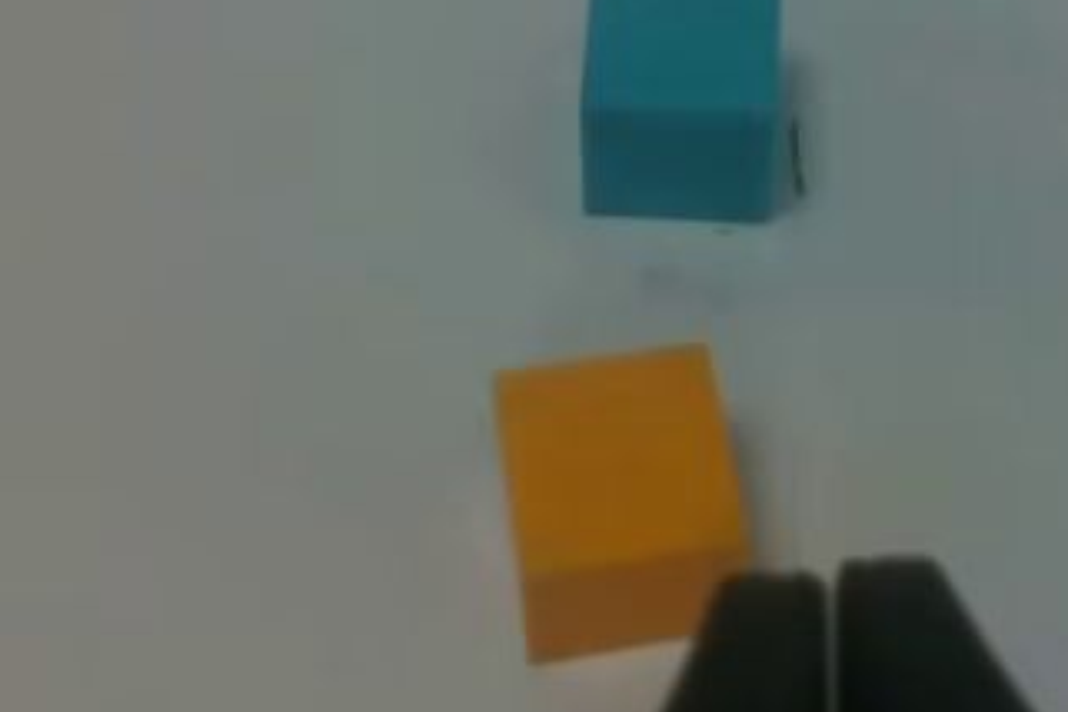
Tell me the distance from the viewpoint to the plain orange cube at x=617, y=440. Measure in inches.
about 14.5 inches
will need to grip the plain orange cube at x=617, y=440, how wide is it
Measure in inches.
about 1.6 inches
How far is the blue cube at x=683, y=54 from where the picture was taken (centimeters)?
about 41.8 centimeters
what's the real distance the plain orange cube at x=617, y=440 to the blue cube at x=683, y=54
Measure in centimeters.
about 8.9 centimeters
